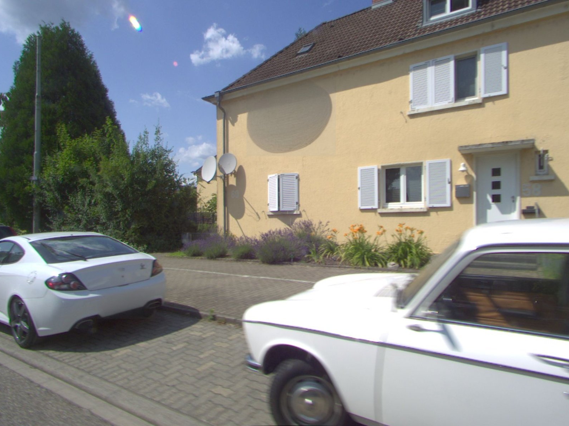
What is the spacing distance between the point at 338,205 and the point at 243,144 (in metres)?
4.88

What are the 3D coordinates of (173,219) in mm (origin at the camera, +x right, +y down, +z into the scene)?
(-4958, 288, 15728)

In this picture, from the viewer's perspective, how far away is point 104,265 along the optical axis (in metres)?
4.39

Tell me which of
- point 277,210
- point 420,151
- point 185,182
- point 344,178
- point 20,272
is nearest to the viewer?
point 20,272

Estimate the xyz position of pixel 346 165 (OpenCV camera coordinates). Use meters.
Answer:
(2.11, -1.54, 11.71)

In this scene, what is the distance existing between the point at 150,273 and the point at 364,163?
8191 millimetres

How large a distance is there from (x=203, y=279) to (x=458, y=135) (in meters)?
7.86

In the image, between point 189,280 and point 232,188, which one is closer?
point 189,280

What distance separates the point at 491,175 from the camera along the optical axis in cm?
952

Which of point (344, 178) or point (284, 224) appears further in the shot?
point (284, 224)

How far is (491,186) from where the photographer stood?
31.2 feet

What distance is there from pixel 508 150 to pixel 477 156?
747 millimetres

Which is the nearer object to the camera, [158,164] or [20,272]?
[20,272]

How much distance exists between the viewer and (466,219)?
9.65m

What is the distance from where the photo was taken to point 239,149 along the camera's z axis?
14355 mm

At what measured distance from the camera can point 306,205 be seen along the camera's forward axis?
1259cm

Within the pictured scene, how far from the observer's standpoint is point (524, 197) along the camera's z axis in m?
8.92

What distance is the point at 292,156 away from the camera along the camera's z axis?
12902mm

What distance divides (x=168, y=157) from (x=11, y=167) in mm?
10283

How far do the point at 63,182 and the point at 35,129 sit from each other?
5742mm

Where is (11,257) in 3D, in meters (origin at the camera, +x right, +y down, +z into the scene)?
(-3.66, 0.58, 4.77)

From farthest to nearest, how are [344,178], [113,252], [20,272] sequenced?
[344,178], [113,252], [20,272]

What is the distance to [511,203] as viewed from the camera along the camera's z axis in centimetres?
922
